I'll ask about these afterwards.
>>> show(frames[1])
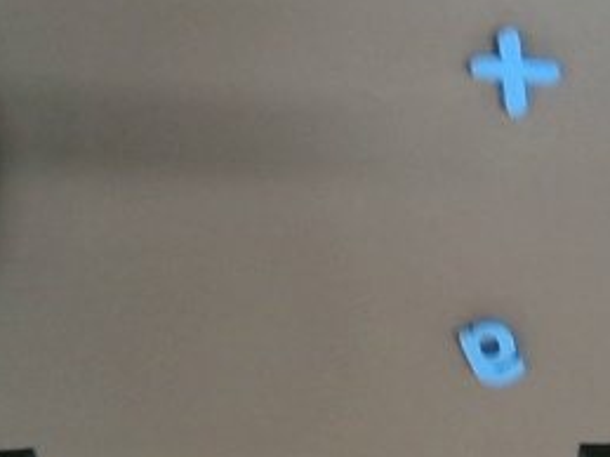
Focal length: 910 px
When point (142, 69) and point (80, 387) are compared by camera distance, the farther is point (80, 387).
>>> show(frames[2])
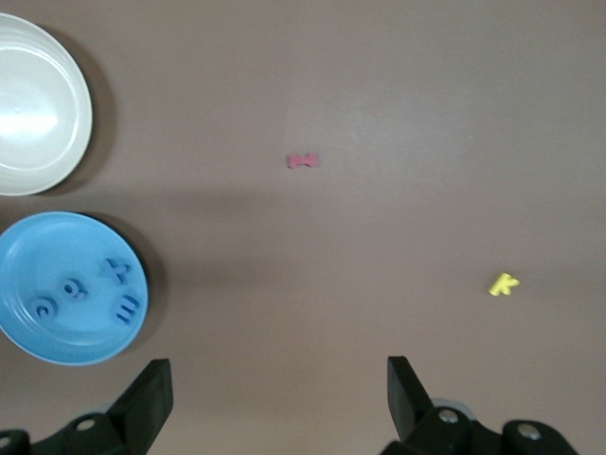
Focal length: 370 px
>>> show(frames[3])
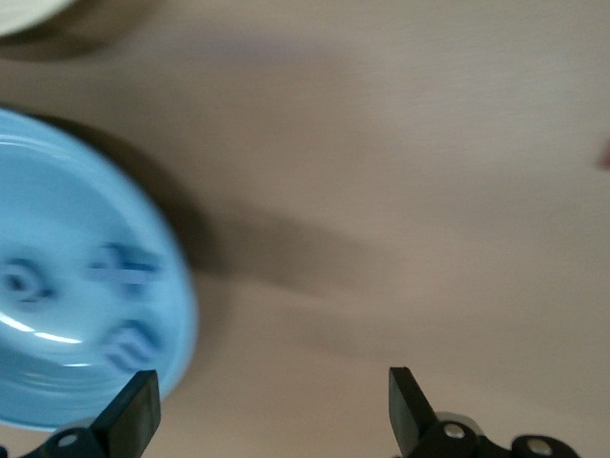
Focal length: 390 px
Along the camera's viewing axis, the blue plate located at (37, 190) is 20.6 centimeters out.
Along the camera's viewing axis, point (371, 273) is 22.2 centimeters out.
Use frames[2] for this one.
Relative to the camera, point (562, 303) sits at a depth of 48.7 centimeters.
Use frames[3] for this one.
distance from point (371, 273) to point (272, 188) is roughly 7.3 centimeters
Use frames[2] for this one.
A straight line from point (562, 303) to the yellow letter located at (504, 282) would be 9.2 centimeters long.
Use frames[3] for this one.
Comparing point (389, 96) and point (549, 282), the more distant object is point (549, 282).
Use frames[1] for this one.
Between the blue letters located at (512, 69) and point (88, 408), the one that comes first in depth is the blue letters located at (512, 69).
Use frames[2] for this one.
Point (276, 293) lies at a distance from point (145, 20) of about 36.3 centimeters.
